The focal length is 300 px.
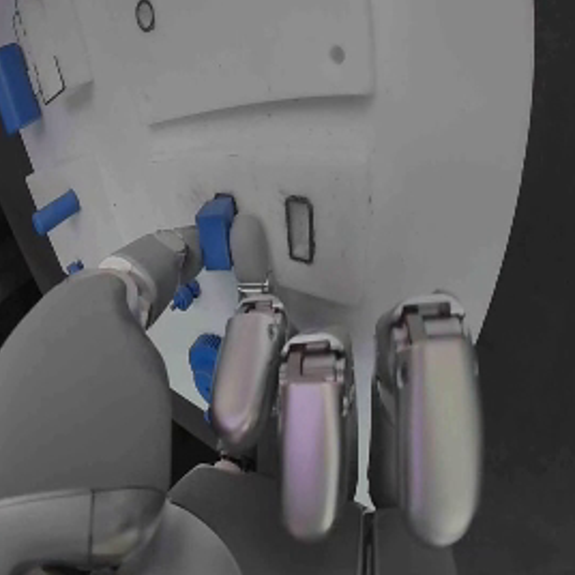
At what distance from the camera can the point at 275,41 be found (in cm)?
8.6

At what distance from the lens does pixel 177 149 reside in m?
0.135

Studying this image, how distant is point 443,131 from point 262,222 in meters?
0.075

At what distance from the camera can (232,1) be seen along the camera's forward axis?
0.083 meters

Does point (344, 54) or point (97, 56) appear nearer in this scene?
point (344, 54)

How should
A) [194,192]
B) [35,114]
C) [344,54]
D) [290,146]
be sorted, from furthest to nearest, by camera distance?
[35,114]
[194,192]
[290,146]
[344,54]

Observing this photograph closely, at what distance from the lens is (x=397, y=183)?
10.0cm

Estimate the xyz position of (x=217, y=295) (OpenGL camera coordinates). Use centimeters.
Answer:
(-4.2, -0.4, -17.3)

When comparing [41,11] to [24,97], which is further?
[24,97]

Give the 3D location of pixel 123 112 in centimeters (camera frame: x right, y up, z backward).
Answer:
(-8.9, 8.2, -13.6)

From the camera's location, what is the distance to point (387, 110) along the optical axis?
3.54 inches

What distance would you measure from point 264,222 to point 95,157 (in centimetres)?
13.8

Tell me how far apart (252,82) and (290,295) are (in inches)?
3.16

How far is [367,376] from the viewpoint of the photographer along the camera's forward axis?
0.147 meters

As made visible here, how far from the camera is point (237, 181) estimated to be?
12.0cm

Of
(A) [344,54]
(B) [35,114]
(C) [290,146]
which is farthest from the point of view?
(B) [35,114]

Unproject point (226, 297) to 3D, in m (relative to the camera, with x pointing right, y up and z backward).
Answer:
(-0.036, -0.005, -0.171)

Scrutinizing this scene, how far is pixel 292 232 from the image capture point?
4.73 inches

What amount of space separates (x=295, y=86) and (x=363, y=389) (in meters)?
0.119

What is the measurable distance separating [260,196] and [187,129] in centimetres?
4.8

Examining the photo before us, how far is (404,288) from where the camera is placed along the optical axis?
4.57 inches

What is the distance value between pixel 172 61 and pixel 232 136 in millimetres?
38

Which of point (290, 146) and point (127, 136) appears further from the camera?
point (127, 136)
